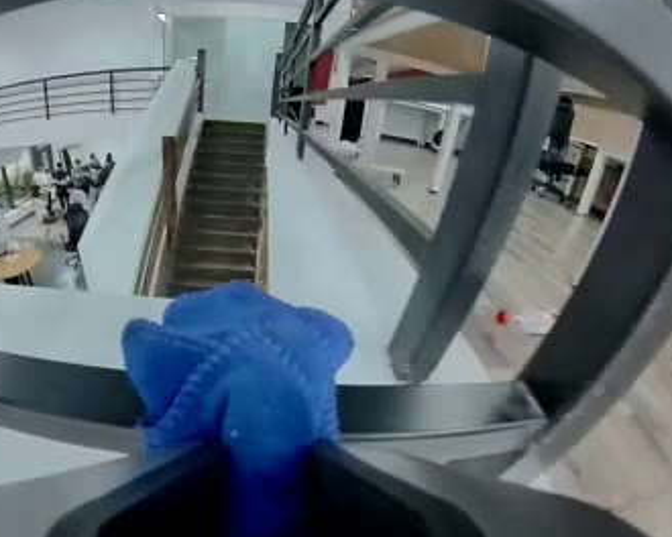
Question: Find the real distance, not the image one, between the point at [113, 285] and the point at [39, 37].
a: 20.4 ft
b: 43.7 ft
Answer: a

Question: Find the real distance, not the image one, between the point at [218, 241] and the point at [176, 212].
a: 0.7 ft
b: 1.3 ft
c: 2.4 ft
d: 0.4 ft
Answer: c

Question: Find the real distance, not the image one, between the point at [196, 230] and the point at [253, 129].
a: 4.2 ft
b: 7.8 ft
c: 2.2 ft
Answer: b

Question: The point at [253, 129] — depth?
a: 32.9 ft
b: 17.1 ft
Answer: b

Question: Is the point at [218, 241] further back in the scene than the point at [113, 285]?
a: Yes
b: No
Answer: a

